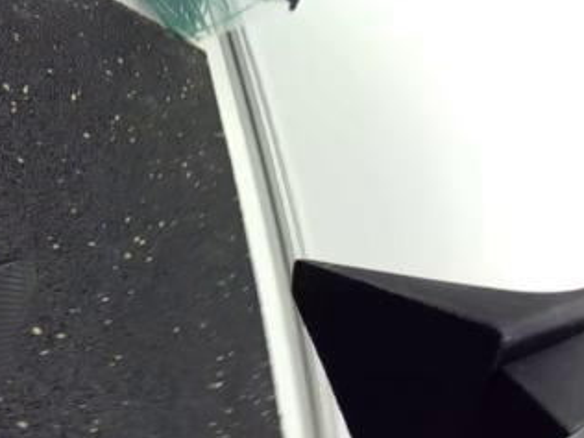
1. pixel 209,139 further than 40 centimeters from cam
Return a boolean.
true
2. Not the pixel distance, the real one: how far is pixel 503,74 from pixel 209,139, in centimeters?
42.2
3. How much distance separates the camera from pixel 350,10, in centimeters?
61.6
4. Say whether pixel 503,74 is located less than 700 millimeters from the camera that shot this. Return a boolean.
true
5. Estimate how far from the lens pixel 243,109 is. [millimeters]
633
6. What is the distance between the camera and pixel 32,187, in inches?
10.0
